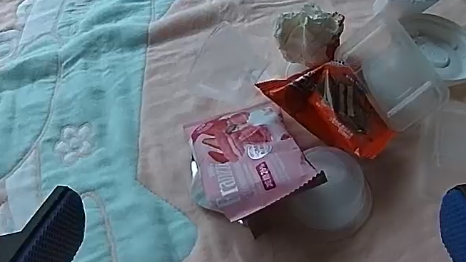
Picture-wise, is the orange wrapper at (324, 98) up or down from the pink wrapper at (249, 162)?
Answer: Up.
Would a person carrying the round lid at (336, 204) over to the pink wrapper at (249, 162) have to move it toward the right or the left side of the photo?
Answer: Left.
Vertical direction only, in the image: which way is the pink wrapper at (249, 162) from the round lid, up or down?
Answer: Up.
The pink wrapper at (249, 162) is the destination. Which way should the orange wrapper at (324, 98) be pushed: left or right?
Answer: Left.
